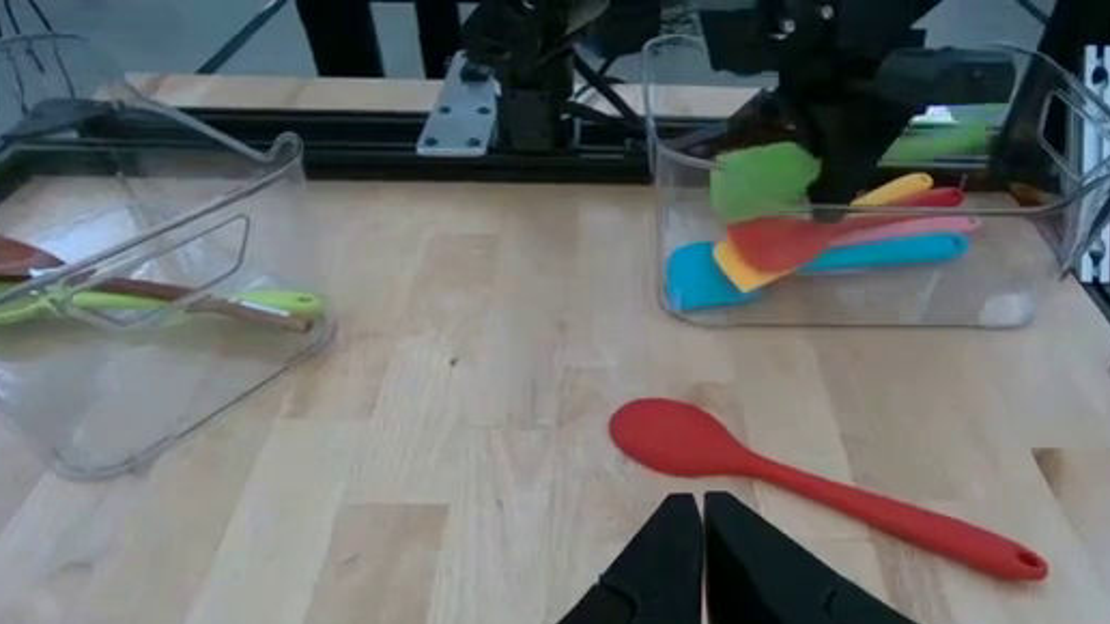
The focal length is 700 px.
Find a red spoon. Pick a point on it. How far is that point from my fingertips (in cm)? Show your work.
Where the fingertips would meet: at (694, 517), depth ~ 11.0 cm
Red spoon: at (663, 431), depth ~ 33.8 cm
Ahead = object depth - fingertip depth = 33.8 - 11.0 = 22.8 cm
Right of the fingertips ~ 0.6 cm
Down from the fingertips ~ -0.2 cm
Total distance = sqrt(ahead**2 + right**2 + down**2) = sqrt(22.8**2 + 0.6**2 + (-0.2)**2) = 22.8 cm
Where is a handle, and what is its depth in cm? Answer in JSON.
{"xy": [947, 536], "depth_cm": 29.5}
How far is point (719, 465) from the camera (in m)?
0.325
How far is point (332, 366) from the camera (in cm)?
37.0
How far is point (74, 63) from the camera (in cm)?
44.1
